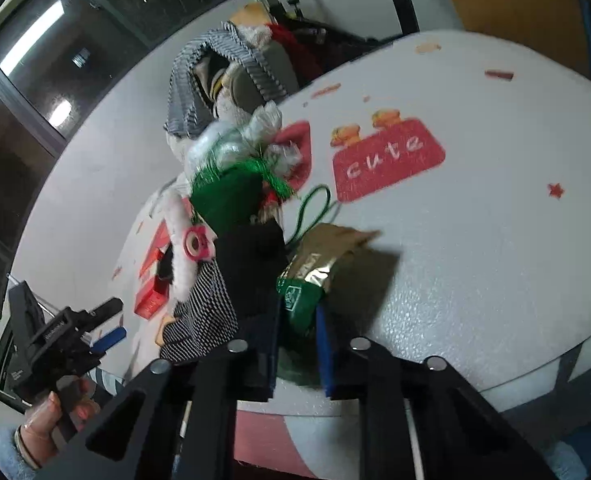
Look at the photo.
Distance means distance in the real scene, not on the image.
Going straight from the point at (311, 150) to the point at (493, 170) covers 188 mm.
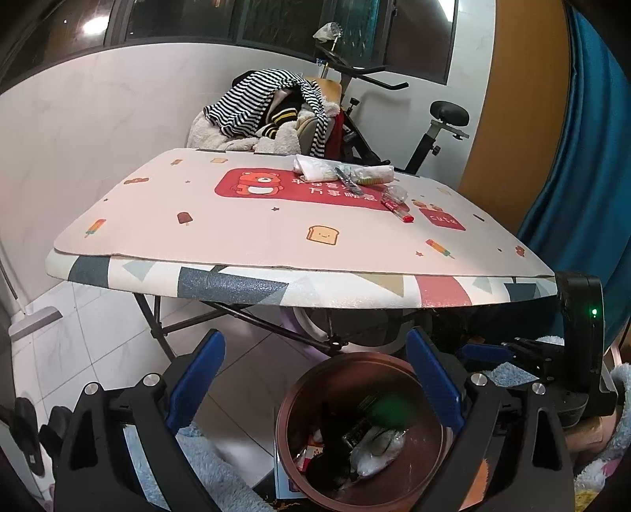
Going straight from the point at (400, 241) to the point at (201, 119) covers 1013 mm.
